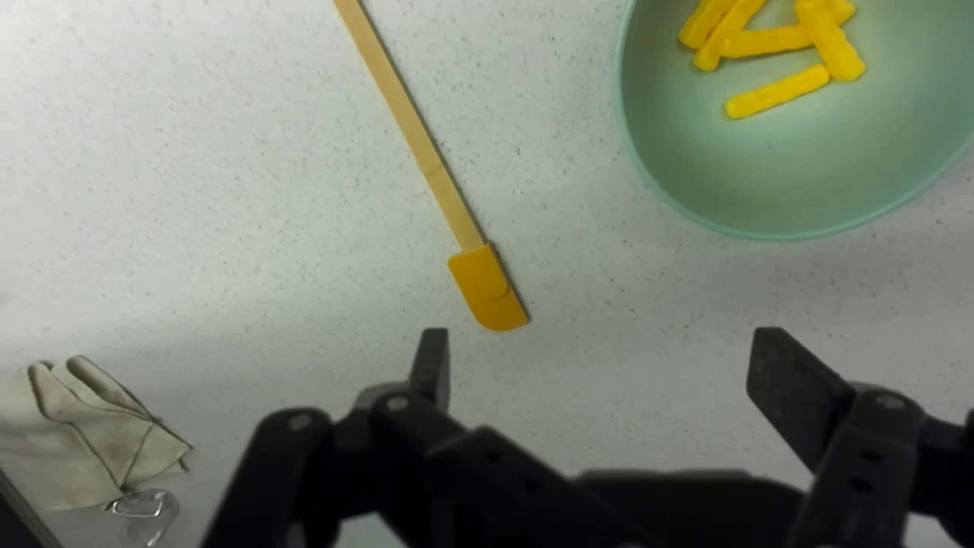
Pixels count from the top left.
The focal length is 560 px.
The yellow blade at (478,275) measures 3.4 cm across.
